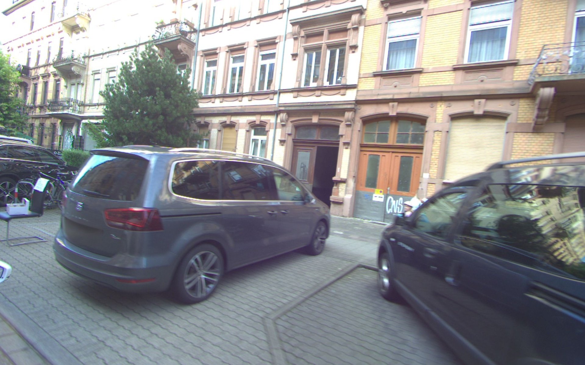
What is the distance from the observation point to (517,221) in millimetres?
2144

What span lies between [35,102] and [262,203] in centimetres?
3583

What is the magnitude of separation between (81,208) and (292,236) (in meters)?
2.83

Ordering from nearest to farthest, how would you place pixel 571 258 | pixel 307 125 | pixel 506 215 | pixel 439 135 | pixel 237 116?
pixel 571 258
pixel 506 215
pixel 439 135
pixel 307 125
pixel 237 116

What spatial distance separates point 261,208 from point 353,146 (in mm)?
8467

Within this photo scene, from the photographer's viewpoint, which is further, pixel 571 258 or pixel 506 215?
pixel 506 215

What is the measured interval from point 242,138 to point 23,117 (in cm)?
2276

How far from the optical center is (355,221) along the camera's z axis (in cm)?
1095

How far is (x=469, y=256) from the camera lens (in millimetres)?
2306

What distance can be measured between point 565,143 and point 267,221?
9.55 metres

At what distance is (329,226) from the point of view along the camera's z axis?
242 inches

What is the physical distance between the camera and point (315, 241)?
560 cm

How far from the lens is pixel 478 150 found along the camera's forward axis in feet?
32.3

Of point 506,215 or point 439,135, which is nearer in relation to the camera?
point 506,215

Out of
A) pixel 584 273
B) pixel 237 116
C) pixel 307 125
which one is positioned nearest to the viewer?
pixel 584 273

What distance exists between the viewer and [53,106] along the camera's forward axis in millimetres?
26296

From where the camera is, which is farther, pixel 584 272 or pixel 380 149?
pixel 380 149

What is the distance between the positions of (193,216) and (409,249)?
7.99 ft

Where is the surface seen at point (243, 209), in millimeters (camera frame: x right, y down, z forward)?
(-632, 225, 3773)

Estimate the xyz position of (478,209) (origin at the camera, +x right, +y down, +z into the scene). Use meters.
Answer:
(1.52, 0.15, 2.48)

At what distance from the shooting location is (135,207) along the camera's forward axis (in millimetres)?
2756

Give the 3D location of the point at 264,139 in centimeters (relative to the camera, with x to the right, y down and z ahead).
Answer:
(-139, -238, 1455)

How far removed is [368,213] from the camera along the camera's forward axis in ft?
38.6
